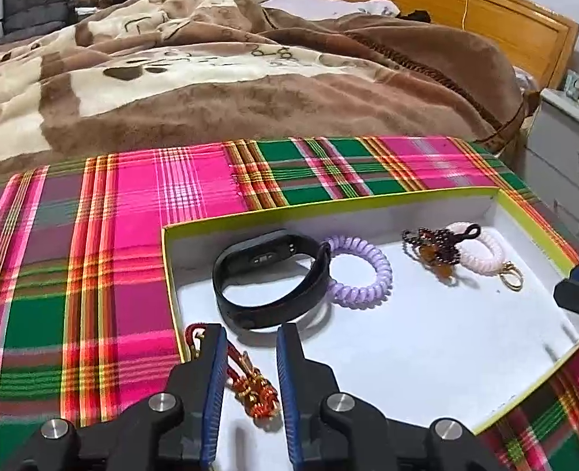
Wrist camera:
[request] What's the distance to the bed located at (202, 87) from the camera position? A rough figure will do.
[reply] Along the camera's viewing axis, the bed located at (202, 87) is 553 mm out.
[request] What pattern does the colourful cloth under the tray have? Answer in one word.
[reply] Plaid
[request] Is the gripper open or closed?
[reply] The gripper is open.
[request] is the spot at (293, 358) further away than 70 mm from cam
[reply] yes
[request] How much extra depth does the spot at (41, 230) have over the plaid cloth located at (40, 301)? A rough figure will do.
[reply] From the camera, the spot at (41, 230) is more distant than the plaid cloth located at (40, 301) by 41 mm.
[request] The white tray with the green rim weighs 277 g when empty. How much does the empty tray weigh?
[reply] The empty tray weighs 277 g.
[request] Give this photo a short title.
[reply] Small accessories in a white tray
